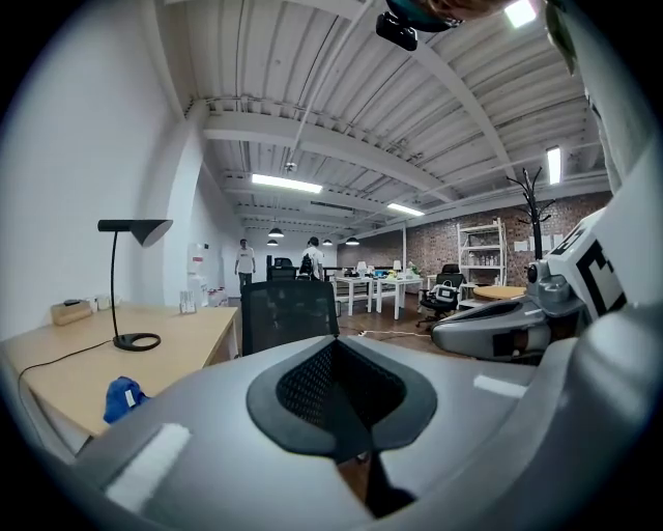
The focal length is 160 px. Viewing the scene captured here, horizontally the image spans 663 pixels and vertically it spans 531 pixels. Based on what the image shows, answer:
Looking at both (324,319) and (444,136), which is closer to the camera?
(324,319)

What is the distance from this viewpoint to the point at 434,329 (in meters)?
0.119

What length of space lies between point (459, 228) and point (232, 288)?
637.5 centimetres

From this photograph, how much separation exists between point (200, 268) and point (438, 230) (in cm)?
570.2

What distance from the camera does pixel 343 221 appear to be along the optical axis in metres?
5.286

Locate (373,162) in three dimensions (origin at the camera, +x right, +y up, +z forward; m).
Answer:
(0.636, 1.524, 2.146)

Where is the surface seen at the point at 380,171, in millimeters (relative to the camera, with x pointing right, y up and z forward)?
(825, 1520, 2394)

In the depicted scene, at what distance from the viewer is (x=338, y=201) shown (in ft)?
13.549

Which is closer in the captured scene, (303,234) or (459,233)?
(459,233)

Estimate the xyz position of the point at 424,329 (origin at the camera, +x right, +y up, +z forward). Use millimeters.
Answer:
(1539, -1151, 2277)

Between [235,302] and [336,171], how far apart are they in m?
4.025

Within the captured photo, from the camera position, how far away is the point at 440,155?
6.958ft

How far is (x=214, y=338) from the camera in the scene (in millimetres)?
525

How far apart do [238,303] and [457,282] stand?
4.884 m

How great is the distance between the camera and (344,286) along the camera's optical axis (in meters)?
3.944

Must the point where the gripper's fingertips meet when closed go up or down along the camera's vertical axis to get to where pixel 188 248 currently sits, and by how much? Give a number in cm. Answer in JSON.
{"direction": "up", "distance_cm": 21.9}

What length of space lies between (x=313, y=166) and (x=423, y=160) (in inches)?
83.36

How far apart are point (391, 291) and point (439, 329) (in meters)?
4.749

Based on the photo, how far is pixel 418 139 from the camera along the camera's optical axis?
6.173 ft

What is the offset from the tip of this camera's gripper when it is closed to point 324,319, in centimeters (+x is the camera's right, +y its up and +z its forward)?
(-4.8, -26.1, 68.8)

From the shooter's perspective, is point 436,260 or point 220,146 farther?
point 436,260

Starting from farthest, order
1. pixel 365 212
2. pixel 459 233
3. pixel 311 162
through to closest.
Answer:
pixel 365 212 → pixel 459 233 → pixel 311 162

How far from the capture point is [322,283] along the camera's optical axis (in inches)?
34.68

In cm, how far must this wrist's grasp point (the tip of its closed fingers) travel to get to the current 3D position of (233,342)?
115.9

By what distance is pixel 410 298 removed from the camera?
174.96 inches

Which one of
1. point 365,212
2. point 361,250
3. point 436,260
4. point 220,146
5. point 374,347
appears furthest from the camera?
point 361,250

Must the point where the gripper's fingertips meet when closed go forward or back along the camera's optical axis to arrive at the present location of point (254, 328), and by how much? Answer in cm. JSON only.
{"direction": "forward", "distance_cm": 55.7}
